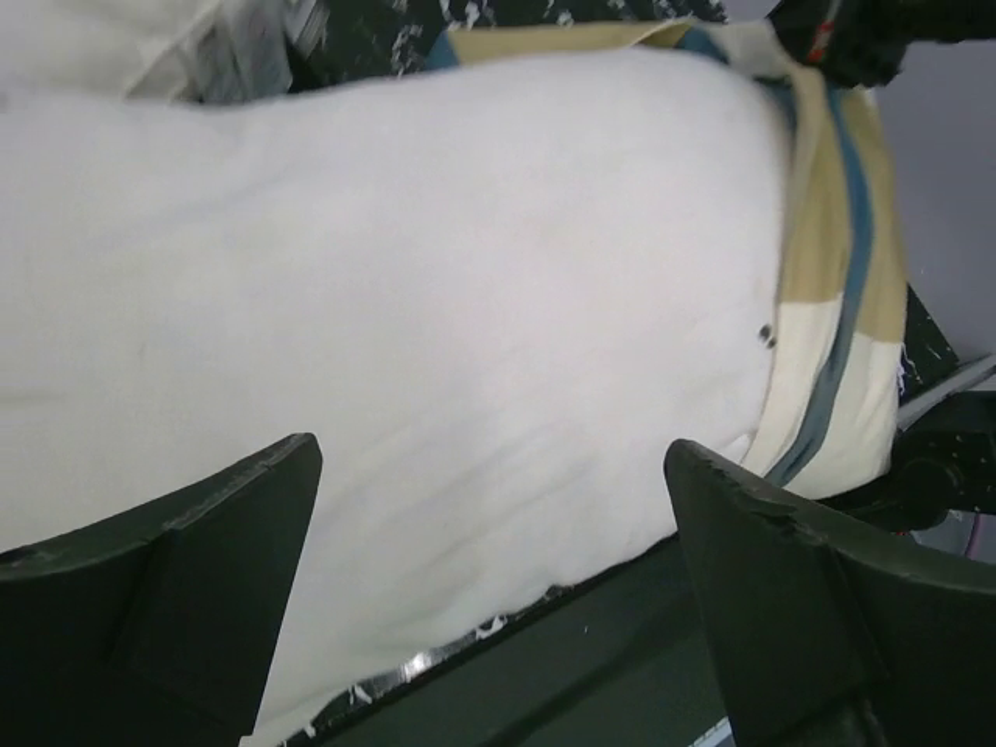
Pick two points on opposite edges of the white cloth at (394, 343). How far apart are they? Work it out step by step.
True size: about 25.9 cm
Edges: (376, 82), (416, 650)
Apparent size = sqrt((416 - 376)^2 + (650 - 82)^2) = 569 px
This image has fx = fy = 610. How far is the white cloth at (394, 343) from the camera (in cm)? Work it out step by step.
Depth = focal length * true size / apparent size = 610 * 25.9 / 569 = 27.8 cm
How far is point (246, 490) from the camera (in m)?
0.112
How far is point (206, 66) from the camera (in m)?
0.373
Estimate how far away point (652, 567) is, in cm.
43.3
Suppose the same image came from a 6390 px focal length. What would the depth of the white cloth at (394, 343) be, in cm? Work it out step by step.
Depth = focal length * true size / apparent size = 6390 * 25.9 / 569 = 290.9 cm
